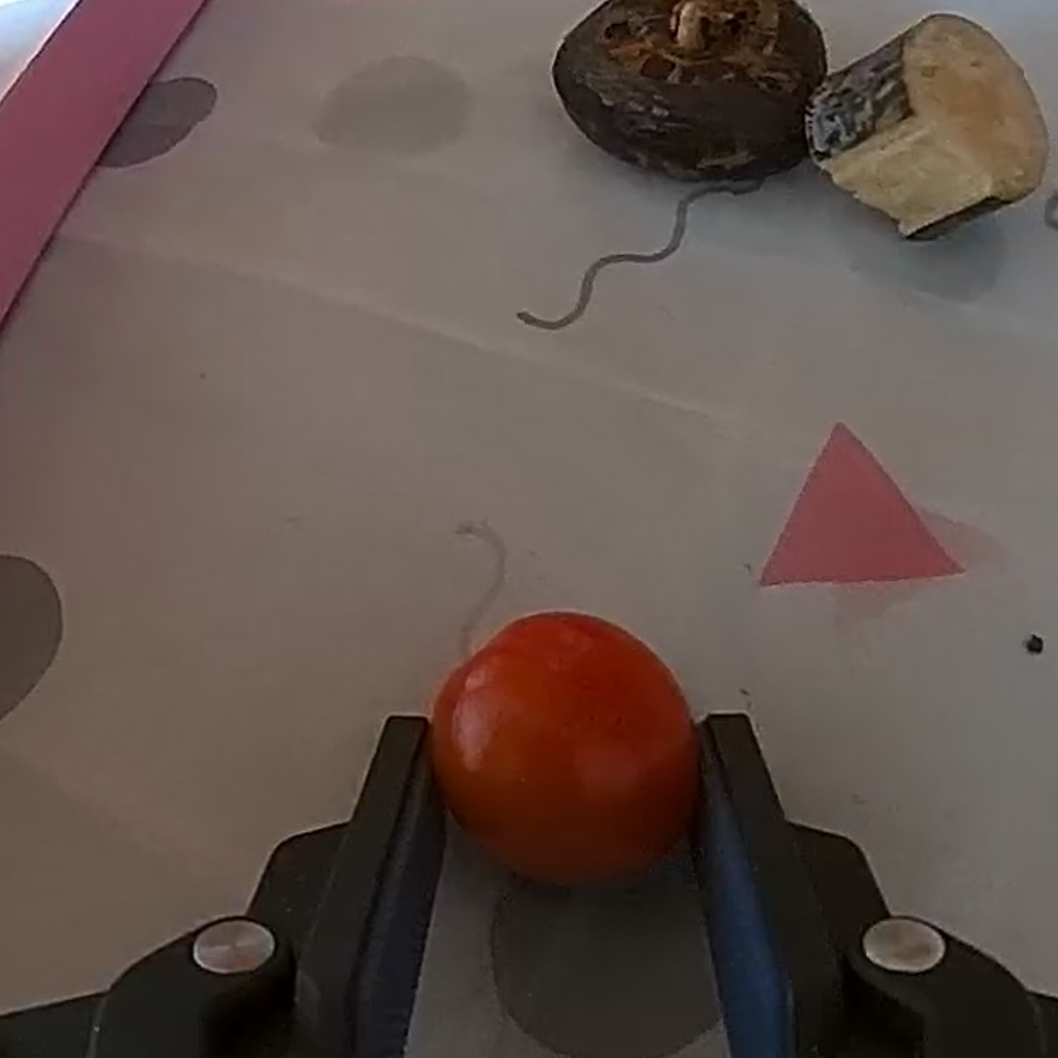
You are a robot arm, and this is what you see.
Input: Relative to the dark round fruit at pixel [686, 76], is the red tomato at pixel [566, 763] farther from or closer to the camera?
Output: closer
Input: The red tomato at pixel [566, 763] is fixed in place; which horizontal direction should the cut stub be shifted to reach it?
Output: left
Input: Would you say the red tomato at pixel [566, 763] is wider than 40mm?
Output: no
Input: Please say whether the cut stub appears left or right of the dark round fruit at pixel [686, 76] in the photo.
Output: right
Input: The dark round fruit at pixel [686, 76] remains still. In the picture, must the red tomato at pixel [566, 763] travel down or up to get to it?
Output: up
